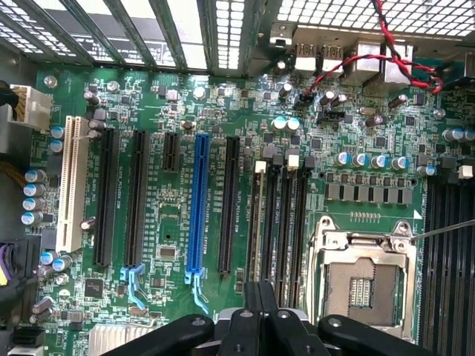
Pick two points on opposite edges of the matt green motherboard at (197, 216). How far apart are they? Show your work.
Actual span ≈ 27.0 cm
Endpoints: (28, 209), (423, 227)
Span in the image = sqrt((423 - 28)^2 + (227 - 209)^2) = 395 px
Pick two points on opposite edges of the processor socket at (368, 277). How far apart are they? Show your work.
Actual span ≈ 7.8 cm
Endpoints: (307, 274), (414, 280)
Span in the image = sqrt((414 - 307)^2 + (280 - 274)^2) = 107 px
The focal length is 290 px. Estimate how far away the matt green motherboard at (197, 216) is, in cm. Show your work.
Distance from the camera = focal length * actual span / span in the image = 290 * 27.0 / 395 = 19.8 cm
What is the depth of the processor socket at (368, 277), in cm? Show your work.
Distance from the camera = focal length * actual span / span in the image = 290 * 7.8 / 107 = 21.1 cm
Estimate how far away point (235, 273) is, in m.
0.20
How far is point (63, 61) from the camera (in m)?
0.19
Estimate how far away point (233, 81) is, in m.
0.20
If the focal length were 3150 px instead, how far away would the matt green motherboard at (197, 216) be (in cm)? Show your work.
Distance from the camera = focal length * actual span / span in the image = 3150 * 27.0 / 395 = 215.3 cm
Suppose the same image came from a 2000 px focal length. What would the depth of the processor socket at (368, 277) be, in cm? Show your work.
Distance from the camera = focal length * actual span / span in the image = 2000 * 7.8 / 107 = 145.8 cm
